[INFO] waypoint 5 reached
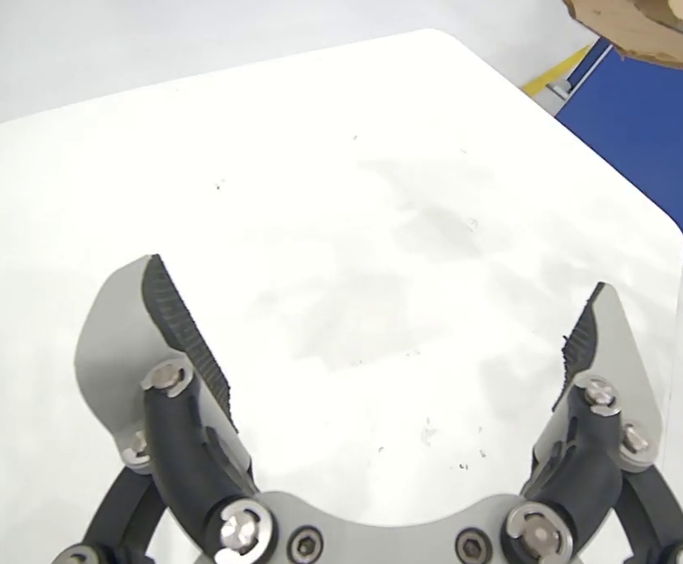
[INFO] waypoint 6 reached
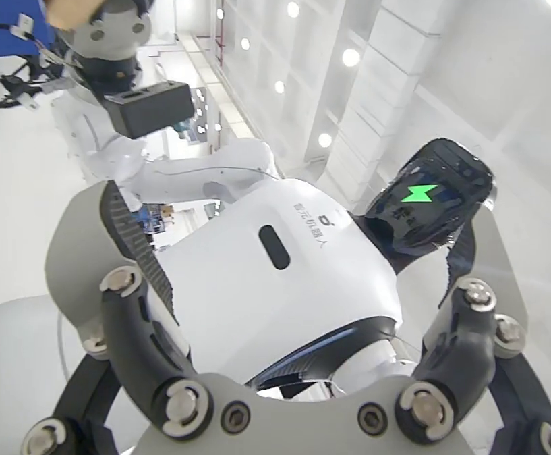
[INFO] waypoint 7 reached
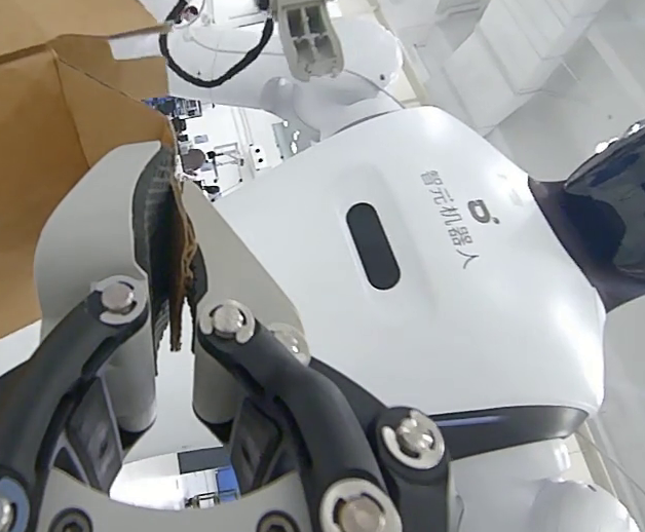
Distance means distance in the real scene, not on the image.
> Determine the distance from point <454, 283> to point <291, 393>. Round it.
12 in
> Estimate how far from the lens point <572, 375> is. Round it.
16 in
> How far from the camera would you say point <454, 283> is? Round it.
15 in
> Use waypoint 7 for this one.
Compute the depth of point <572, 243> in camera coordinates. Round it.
19 in
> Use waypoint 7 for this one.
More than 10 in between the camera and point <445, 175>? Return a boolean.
true
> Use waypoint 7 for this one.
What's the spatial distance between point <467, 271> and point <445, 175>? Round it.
3 in
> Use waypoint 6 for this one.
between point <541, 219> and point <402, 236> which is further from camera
point <541, 219>
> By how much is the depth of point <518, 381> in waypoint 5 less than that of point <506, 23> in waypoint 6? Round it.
120 in
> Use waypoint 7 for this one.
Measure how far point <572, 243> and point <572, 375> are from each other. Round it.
5 in
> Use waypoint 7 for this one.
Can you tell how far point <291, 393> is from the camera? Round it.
3 in
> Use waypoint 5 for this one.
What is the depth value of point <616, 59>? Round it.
37 in
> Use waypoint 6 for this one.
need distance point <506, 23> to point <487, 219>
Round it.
195 in
